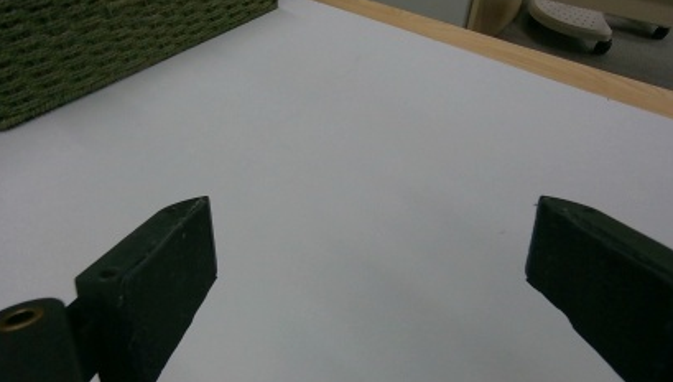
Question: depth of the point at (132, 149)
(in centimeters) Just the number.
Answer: 33

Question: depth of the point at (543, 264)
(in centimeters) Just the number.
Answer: 9

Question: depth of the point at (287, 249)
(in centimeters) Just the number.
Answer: 25

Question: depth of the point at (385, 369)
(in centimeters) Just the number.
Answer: 20

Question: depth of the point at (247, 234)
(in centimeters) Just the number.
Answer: 26

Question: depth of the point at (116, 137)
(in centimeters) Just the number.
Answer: 34

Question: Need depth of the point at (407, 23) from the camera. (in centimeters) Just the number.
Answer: 51

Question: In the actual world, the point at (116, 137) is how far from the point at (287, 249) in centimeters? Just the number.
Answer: 22

